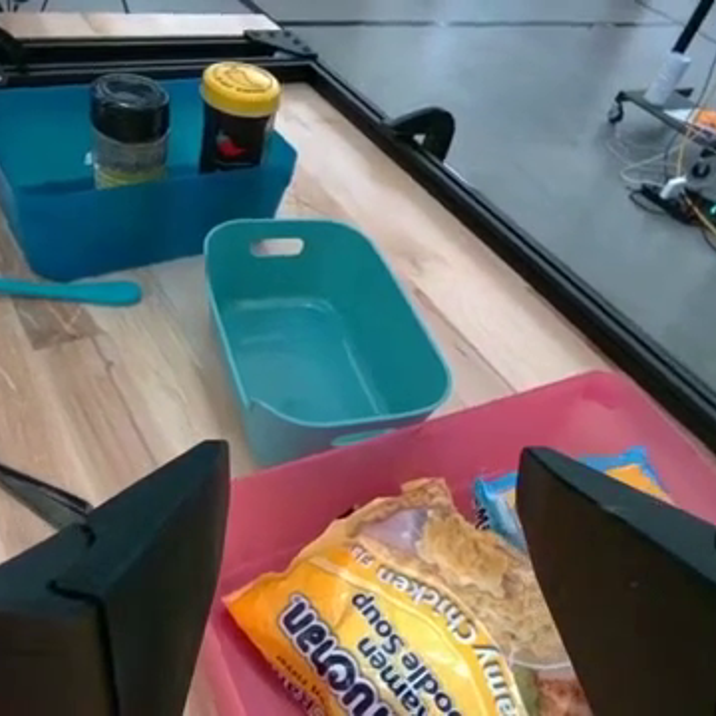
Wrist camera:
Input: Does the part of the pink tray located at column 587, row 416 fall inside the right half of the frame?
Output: Yes
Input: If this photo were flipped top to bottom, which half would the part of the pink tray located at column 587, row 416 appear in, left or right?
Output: Right
